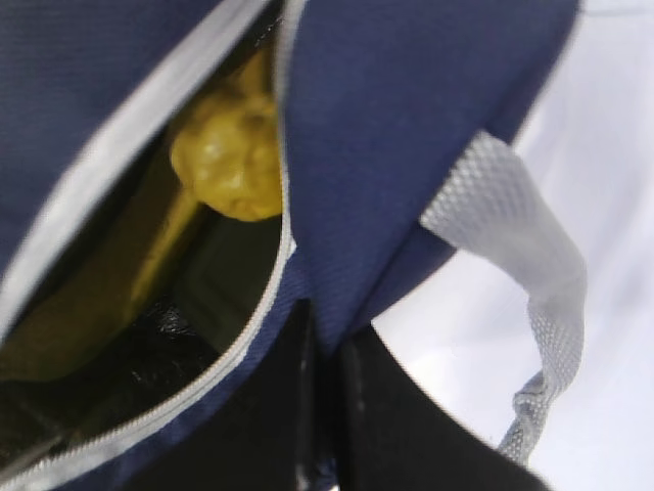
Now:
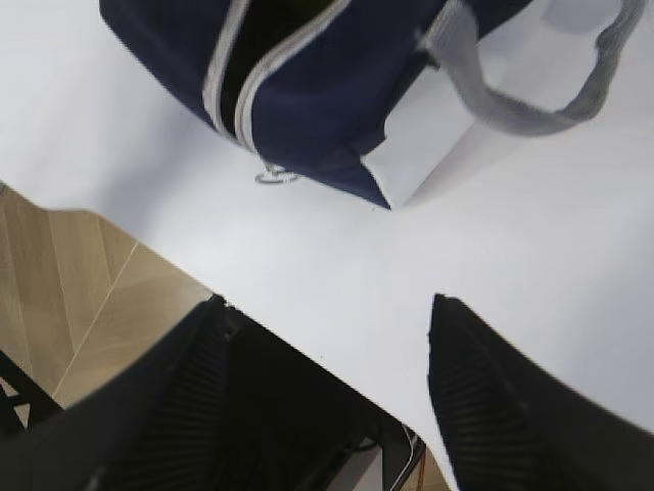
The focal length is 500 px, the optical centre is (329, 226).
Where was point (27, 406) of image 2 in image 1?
out of view
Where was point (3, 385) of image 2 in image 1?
out of view
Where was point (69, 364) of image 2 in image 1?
out of view
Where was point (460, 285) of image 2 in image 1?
out of view
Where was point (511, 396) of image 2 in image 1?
on the gripper
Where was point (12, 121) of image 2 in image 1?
out of view
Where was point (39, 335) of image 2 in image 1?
out of view
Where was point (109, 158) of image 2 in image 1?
out of view
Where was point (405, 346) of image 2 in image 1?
out of view
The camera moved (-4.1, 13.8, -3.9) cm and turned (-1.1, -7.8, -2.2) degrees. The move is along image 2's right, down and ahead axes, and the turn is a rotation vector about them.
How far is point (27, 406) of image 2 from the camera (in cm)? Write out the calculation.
In image 1: out of view, so can't triangulate
Depth by eye ≈ 53.3 cm
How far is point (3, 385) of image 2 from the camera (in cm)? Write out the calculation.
In image 1: out of view, so can't triangulate
Depth by eye ≈ 50.8 cm
